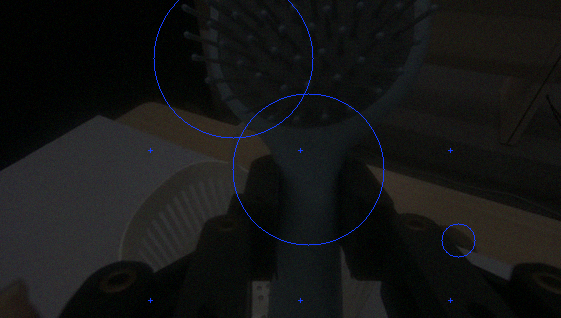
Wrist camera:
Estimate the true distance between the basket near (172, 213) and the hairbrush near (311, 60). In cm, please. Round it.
19 centimetres
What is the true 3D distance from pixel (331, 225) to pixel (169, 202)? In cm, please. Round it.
17 centimetres
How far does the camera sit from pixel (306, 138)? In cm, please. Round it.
9 centimetres
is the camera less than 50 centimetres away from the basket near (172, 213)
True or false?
true
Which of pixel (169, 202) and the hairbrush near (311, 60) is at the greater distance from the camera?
pixel (169, 202)
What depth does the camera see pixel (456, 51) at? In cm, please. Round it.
132 centimetres
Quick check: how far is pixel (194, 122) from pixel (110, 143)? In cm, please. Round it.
13 centimetres
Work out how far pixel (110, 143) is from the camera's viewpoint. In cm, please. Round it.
43 centimetres
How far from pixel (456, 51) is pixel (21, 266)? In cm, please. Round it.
161 centimetres
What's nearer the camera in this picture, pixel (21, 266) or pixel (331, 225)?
pixel (331, 225)
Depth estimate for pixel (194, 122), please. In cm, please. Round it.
50 centimetres
